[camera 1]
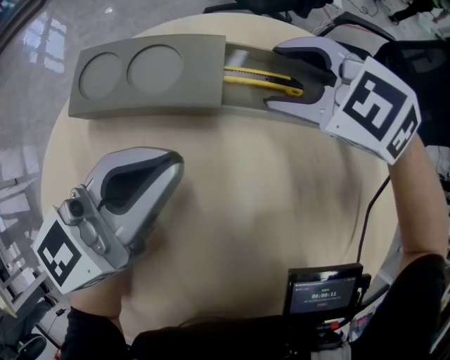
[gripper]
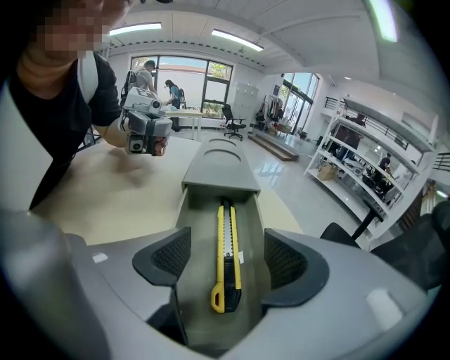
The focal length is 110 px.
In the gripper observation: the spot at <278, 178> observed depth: 1.85 meters.
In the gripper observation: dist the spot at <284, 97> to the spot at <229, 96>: 3.01 meters.
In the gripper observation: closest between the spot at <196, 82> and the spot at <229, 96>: The spot at <196, 82>.
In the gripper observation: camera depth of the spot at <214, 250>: 0.13 meters.
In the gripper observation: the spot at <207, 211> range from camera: 0.18 meters.
